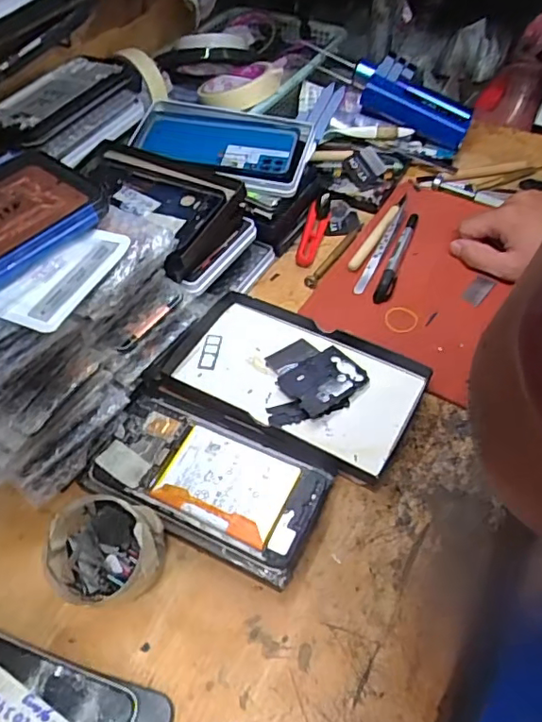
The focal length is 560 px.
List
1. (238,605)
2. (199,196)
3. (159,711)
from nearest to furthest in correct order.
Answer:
1. (159,711)
2. (238,605)
3. (199,196)

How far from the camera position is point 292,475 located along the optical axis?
39.7cm

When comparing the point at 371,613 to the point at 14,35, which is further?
the point at 14,35

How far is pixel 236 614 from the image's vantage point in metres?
0.371

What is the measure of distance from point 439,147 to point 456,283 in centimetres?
21.5

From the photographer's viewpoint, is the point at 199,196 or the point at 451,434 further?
the point at 199,196

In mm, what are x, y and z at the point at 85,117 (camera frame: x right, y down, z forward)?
(-184, -242, 550)

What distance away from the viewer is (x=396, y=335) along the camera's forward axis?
49.5cm

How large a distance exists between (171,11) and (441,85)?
415 millimetres

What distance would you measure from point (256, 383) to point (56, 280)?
176 mm

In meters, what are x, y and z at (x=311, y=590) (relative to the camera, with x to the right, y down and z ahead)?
(0.027, 0.155, 0.376)

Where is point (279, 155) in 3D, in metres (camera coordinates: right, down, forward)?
(0.008, -0.206, 0.555)

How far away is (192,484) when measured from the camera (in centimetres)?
40.1

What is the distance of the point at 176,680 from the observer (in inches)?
13.78

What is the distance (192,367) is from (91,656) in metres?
0.224

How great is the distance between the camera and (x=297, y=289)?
54.5 centimetres

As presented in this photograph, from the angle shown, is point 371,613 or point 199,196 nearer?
point 371,613

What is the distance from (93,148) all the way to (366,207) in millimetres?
286

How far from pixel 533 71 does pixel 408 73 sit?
0.236m

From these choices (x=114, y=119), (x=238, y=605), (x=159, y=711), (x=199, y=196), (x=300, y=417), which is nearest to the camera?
(x=159, y=711)

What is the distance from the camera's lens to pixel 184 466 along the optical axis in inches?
16.12

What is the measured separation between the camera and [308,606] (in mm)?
371

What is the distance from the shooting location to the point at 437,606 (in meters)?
0.363
